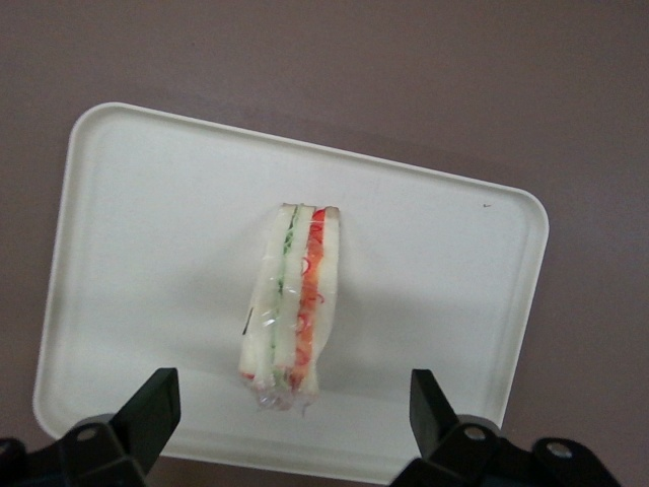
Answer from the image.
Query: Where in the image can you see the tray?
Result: x=133, y=203
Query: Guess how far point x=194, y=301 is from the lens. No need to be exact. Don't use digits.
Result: thirty-one centimetres
